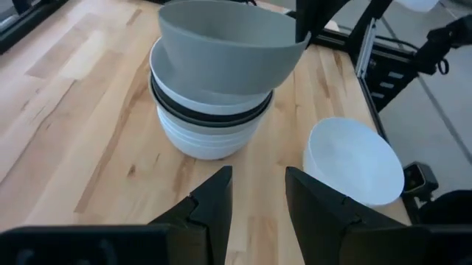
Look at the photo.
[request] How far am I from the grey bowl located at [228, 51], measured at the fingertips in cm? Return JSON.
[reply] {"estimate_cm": 12.0}
